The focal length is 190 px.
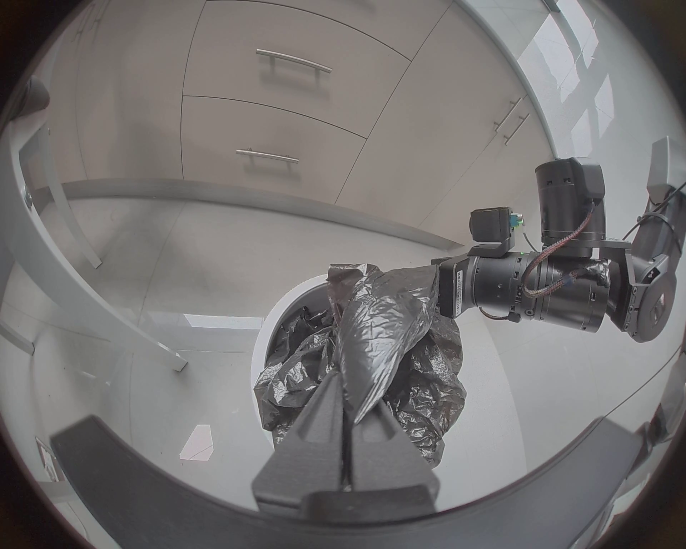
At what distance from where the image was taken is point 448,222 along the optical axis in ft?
2.392

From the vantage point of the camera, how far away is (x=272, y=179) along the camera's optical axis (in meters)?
0.453

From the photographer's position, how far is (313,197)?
53.0cm

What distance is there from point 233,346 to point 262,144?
0.464 m

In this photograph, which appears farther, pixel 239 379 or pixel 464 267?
pixel 239 379

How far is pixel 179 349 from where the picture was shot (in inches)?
10.94

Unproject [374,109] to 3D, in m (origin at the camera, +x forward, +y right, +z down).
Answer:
(0.341, 0.076, -0.389)

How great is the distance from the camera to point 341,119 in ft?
1.160

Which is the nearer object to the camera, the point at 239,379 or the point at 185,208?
the point at 239,379

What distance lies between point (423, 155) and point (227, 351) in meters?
0.706

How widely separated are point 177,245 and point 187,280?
0.118 m

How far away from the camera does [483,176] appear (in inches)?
21.09

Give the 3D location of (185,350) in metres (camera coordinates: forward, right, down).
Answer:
(0.283, -0.312, 0.150)

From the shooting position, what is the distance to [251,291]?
418 millimetres

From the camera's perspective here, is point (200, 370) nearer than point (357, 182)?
Yes

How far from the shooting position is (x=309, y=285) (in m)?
0.200

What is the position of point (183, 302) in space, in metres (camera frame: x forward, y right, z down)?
(0.328, -0.352, 0.062)

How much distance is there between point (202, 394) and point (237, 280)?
263 millimetres

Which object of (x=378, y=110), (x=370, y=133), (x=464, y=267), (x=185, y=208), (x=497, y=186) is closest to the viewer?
(x=464, y=267)

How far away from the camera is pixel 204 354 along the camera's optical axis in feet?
0.976

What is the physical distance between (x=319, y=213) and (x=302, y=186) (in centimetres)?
17.2

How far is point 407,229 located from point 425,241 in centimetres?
18.0

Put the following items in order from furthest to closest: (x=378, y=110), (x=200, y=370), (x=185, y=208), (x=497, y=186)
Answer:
1. (x=497, y=186)
2. (x=185, y=208)
3. (x=378, y=110)
4. (x=200, y=370)
